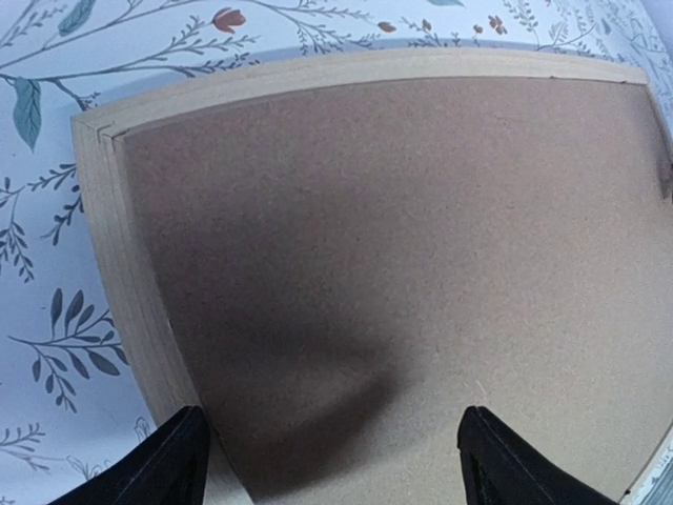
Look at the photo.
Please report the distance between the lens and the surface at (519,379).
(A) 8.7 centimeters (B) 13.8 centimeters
(B)
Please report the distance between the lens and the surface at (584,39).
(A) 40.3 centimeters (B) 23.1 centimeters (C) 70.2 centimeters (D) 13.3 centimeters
(B)
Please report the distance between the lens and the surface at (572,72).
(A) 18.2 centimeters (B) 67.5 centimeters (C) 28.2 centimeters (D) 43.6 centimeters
(A)
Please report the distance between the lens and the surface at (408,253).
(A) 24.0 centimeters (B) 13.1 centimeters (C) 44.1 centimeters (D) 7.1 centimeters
(B)
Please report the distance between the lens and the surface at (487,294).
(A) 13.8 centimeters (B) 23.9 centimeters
(A)
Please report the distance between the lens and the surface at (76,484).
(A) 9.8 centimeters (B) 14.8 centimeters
(A)
